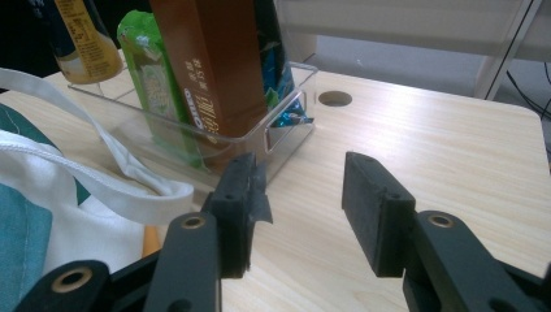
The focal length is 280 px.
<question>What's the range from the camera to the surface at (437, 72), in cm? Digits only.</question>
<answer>195.3</answer>
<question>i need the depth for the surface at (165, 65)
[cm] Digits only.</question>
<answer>23.5</answer>
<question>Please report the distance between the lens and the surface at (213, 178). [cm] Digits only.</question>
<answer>29.4</answer>
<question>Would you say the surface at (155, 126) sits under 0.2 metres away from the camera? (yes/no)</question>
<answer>no</answer>
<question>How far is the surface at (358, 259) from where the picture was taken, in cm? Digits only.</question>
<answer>22.5</answer>
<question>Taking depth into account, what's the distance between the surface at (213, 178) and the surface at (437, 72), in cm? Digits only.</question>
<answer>213.0</answer>
